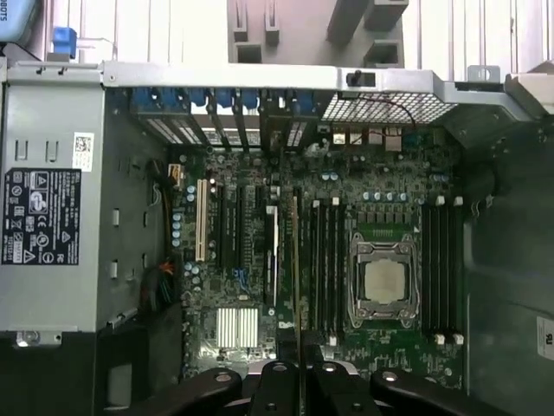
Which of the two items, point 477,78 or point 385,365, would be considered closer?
point 477,78

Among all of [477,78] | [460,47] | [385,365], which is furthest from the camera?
[460,47]

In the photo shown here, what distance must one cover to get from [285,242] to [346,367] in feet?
0.850

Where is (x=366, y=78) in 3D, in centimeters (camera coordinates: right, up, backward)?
(6.2, 9.1, -23.1)

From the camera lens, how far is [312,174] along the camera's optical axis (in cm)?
37.9

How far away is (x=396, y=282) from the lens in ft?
1.208

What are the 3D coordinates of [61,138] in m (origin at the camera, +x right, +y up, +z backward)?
(-0.143, 0.050, -0.227)

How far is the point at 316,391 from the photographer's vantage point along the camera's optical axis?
0.350 feet

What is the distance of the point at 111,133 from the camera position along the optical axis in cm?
24.1

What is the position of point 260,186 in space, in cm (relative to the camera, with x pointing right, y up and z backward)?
(-1.6, 2.9, -37.6)

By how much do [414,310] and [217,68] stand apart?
312 mm

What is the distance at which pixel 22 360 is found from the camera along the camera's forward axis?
0.219m

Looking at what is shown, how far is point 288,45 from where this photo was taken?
0.396 m

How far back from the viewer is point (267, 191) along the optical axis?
0.375 metres

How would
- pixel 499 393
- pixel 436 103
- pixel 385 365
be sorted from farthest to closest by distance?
pixel 385 365 → pixel 499 393 → pixel 436 103

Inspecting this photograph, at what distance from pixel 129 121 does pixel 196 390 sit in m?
0.231

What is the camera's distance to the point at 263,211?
374 mm

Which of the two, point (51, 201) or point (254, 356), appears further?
point (254, 356)

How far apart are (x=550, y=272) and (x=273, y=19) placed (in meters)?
0.363

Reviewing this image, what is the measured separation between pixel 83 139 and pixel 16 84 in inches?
2.26

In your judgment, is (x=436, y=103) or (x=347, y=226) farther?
(x=347, y=226)

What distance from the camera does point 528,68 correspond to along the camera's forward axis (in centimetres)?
41.0

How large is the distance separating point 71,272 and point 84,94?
0.119m
